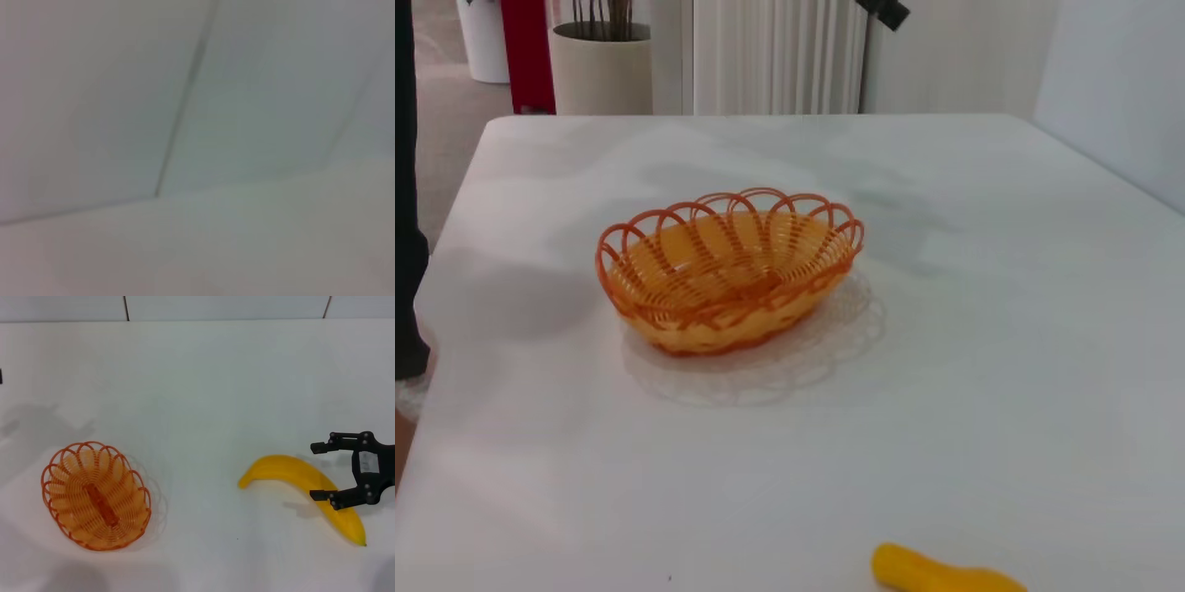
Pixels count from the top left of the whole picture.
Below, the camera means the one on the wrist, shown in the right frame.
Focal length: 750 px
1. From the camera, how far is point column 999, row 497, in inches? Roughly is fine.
13 in
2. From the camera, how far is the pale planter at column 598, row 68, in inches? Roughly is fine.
88 in
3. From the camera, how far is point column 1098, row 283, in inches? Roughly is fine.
21 in
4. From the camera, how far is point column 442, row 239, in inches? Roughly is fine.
21 in
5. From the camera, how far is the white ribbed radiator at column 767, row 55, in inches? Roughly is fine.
70 in
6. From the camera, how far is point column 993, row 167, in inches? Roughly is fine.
29 in
